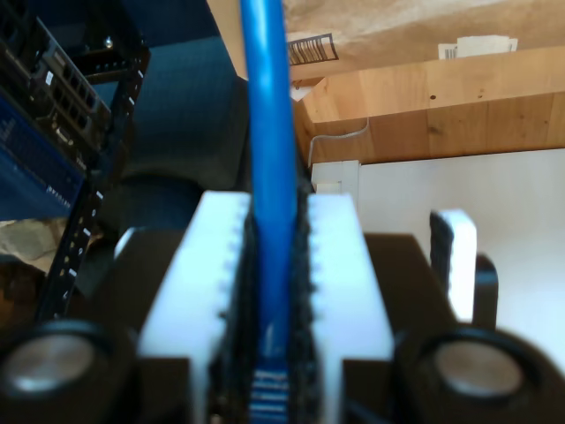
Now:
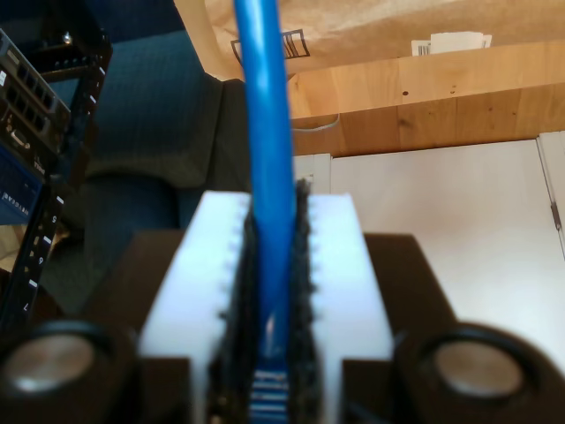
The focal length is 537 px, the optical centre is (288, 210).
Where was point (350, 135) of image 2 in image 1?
[378, 141]
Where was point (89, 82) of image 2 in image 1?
[128, 84]
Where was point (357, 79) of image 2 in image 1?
[384, 82]
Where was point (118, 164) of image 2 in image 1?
[152, 167]
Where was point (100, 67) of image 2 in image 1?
[138, 71]
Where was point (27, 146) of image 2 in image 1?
[71, 142]
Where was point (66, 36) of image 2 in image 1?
[107, 41]
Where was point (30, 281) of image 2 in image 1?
[70, 270]
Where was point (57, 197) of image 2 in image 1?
[97, 192]
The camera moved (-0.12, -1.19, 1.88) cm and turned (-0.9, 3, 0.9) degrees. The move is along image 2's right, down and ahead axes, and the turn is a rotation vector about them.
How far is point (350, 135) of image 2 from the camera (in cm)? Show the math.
Match in image 1: (378, 141)
Lens distortion: small
With the camera's turn undone = (378, 141) rotated by (0.9, -3, -0.9) degrees = (348, 132)
Shift in y = 132 - 135 = -3 px, too small to triangulate
Depth by eye: about 234.6 cm
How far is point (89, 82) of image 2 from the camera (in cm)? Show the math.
Match in image 1: (128, 84)
Lens distortion: small
With the camera's turn undone = (128, 84) rotated by (0.9, -3, -0.9) degrees = (94, 76)
Shift in y = 76 - 82 = -6 px, too small to triangulate
Depth by eye: about 61.3 cm
